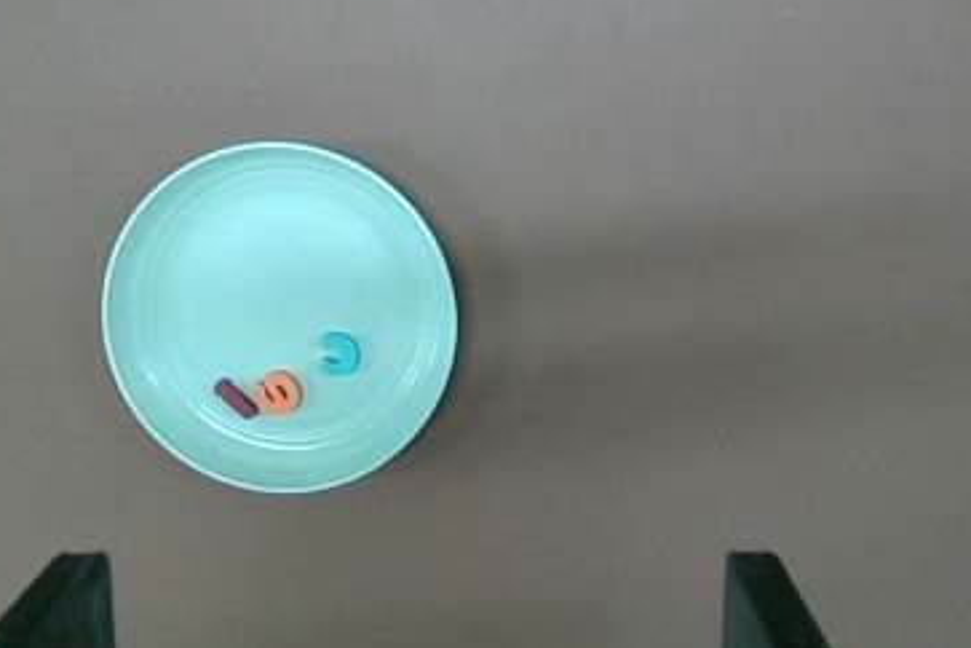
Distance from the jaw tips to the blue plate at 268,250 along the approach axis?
Approx. 42.2 cm.
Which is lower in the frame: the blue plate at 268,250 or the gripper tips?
The gripper tips.
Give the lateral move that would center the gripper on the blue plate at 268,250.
Left 11.4 cm.
